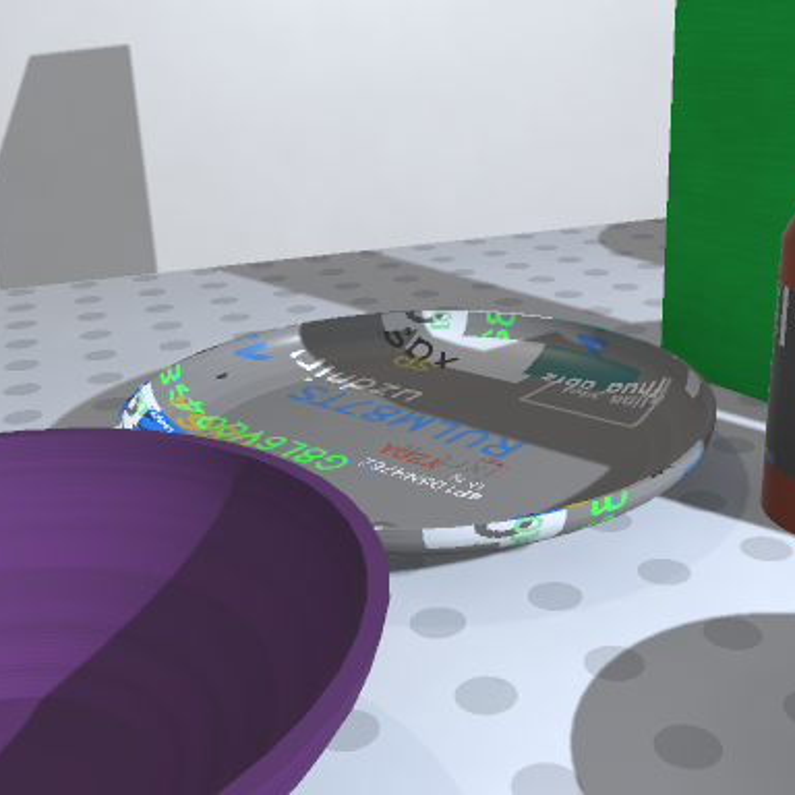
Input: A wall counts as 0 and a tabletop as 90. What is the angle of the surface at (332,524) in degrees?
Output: 18°.
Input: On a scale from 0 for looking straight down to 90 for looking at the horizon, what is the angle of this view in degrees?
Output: 69°.
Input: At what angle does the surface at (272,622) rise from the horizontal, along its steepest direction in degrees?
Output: 44°.
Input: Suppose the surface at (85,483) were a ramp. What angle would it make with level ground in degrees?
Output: 58°.
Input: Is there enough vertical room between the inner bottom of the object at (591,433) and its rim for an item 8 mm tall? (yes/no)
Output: Yes.
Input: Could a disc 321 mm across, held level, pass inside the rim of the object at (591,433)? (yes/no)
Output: No.
